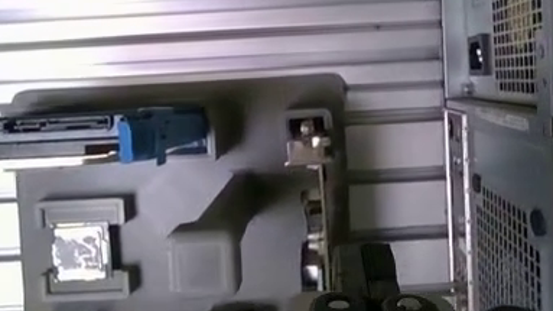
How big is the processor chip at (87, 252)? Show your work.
Actual span ≈ 3.6 cm
Edges: (52, 252), (109, 252)
Span in pixels = 109 − 52 = 57 px
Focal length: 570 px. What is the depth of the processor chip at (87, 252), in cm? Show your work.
Distance = focal length × actual span / span in pixels = 570 × 3.6 / 57 = 36.0 cm
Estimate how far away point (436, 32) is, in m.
0.37
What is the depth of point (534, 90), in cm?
25.0
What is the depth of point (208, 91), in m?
0.37
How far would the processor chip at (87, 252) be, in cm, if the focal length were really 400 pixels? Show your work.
Distance = focal length × actual span / span in pixels = 400 × 3.6 / 57 = 25.3 cm
